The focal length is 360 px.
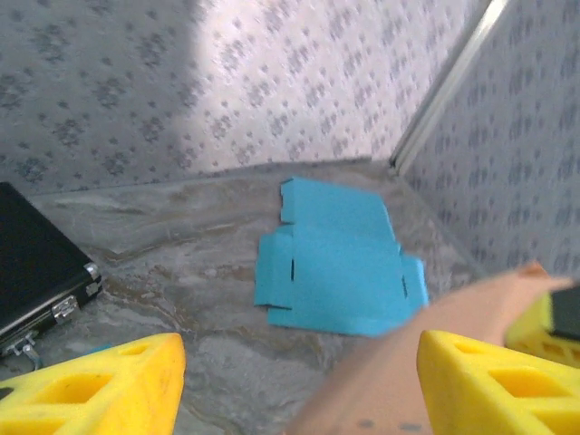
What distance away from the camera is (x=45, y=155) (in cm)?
52.4

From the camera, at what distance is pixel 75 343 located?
42.0 cm

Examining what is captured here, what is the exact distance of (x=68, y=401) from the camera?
0.229 ft

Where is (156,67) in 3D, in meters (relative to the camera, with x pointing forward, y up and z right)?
(0.503, 0.214, -0.197)

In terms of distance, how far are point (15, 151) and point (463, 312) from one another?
1.959ft

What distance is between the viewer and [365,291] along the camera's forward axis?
57.1cm

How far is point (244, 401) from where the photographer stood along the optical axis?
429 mm

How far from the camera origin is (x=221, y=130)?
63.2 centimetres

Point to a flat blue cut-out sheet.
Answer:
(335, 272)

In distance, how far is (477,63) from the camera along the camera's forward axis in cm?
73.0

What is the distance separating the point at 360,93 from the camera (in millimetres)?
716

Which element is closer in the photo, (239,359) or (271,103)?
(239,359)

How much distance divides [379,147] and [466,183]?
0.714 feet

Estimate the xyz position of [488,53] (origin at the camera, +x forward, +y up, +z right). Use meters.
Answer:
(0.707, 0.330, 0.391)

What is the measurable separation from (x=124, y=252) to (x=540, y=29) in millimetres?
792

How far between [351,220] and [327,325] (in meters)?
0.22

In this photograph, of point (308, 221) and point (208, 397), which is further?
point (308, 221)
